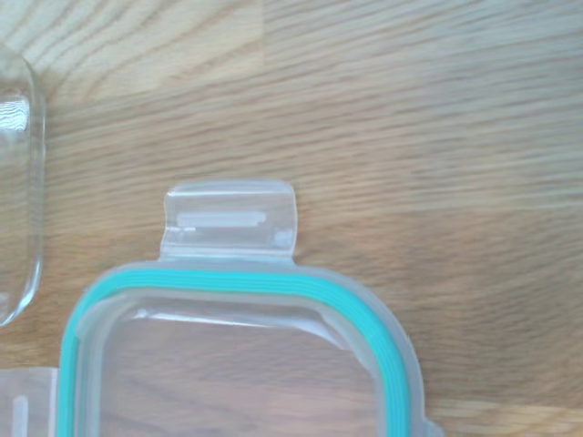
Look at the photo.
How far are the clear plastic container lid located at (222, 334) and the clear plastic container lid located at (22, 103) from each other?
About 12.9 cm.
